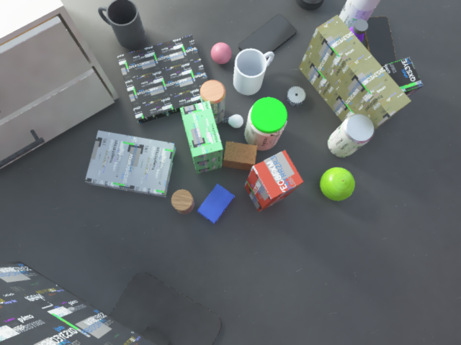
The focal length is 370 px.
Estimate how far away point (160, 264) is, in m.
0.813
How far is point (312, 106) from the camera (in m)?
0.910
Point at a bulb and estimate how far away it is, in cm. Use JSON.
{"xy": [234, 121], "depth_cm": 86.1}
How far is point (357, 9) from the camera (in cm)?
83.4
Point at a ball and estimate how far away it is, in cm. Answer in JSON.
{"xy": [221, 53], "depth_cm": 88.0}
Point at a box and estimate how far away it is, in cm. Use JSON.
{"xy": [272, 180], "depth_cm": 66.4}
